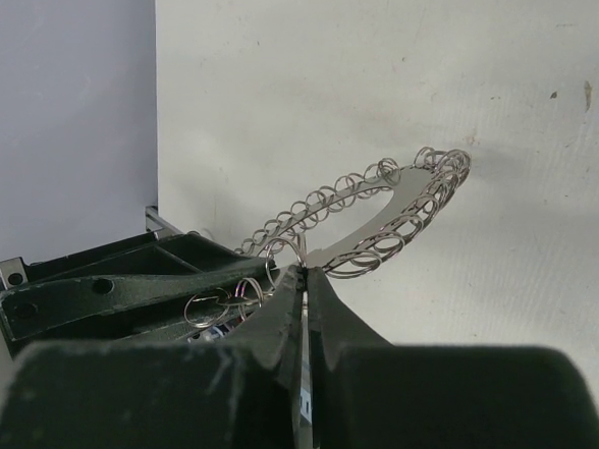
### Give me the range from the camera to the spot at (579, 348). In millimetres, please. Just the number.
225

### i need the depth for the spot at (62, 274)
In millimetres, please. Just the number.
195

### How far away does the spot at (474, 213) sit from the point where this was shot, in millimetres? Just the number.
265

